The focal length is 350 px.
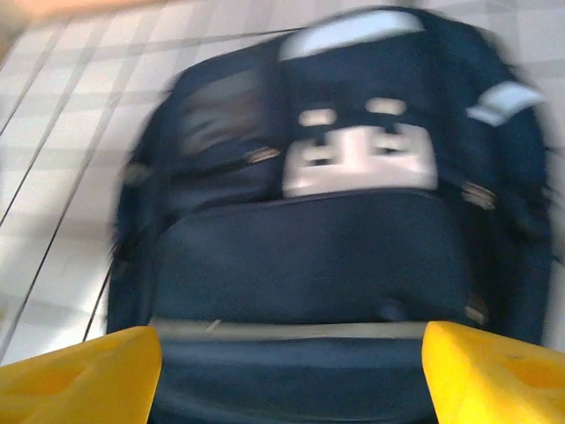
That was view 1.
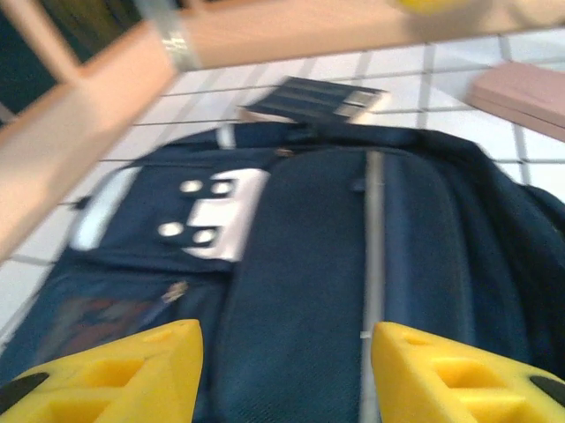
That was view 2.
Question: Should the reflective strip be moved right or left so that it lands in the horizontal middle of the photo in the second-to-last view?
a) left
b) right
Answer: a

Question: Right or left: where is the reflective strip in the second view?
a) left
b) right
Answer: a

